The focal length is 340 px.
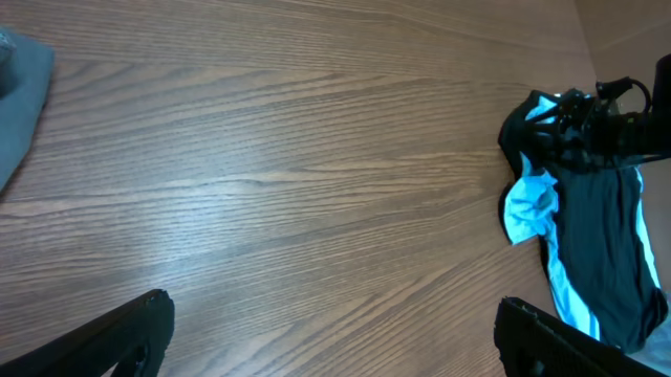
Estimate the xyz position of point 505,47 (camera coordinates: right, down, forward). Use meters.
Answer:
(0.330, -0.277, 0.660)

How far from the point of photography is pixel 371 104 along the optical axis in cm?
46.4

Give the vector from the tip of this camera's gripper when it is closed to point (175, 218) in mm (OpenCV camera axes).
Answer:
(-150, -6, 223)

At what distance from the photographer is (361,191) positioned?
42.9 centimetres

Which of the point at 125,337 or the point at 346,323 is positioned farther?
the point at 346,323

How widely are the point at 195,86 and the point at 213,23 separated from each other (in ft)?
0.261

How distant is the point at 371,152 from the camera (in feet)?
1.472

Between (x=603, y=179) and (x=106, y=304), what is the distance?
870 millimetres

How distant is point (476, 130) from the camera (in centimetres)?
56.7

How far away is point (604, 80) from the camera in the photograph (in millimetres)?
840

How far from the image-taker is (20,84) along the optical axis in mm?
248

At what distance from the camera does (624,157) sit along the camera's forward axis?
46.5cm

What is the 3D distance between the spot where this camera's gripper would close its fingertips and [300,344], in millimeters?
293

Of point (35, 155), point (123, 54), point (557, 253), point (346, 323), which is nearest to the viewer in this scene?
point (35, 155)

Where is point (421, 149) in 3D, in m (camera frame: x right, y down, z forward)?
(0.124, -0.058, 0.496)

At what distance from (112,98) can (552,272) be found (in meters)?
0.685

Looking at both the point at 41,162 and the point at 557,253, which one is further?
the point at 557,253

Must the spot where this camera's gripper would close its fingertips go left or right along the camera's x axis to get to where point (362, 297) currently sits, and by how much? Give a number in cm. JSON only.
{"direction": "right", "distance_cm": 3.1}

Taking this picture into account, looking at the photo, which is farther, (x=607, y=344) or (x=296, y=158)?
(x=607, y=344)

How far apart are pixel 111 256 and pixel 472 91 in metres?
0.561

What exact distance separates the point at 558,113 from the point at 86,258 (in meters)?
0.631

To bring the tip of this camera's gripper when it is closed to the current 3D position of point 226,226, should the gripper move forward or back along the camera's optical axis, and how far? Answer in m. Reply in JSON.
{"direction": "forward", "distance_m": 0.245}

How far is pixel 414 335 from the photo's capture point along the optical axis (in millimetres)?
431

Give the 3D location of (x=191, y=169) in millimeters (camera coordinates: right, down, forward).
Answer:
(-143, -20, 334)

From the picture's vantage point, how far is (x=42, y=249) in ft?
0.877

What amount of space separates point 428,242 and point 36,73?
1.456 feet

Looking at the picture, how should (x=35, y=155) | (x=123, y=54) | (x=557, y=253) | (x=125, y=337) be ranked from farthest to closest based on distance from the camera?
1. (x=557, y=253)
2. (x=123, y=54)
3. (x=35, y=155)
4. (x=125, y=337)
